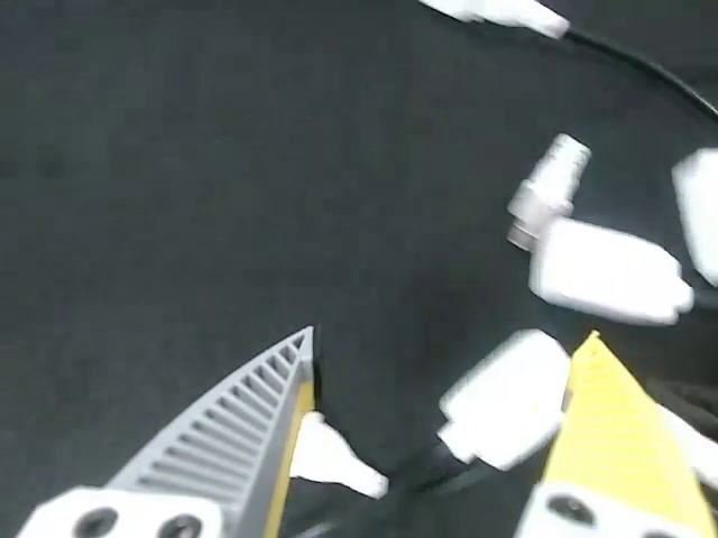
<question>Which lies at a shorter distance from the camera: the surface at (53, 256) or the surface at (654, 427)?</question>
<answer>The surface at (654, 427)</answer>
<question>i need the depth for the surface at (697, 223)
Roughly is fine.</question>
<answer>~0.22 m</answer>
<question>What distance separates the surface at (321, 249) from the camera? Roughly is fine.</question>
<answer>~0.21 m</answer>
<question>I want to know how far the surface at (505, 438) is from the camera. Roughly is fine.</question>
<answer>~0.19 m</answer>
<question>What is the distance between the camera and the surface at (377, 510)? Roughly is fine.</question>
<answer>~0.20 m</answer>
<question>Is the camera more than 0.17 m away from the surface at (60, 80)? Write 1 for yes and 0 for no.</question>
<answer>1</answer>
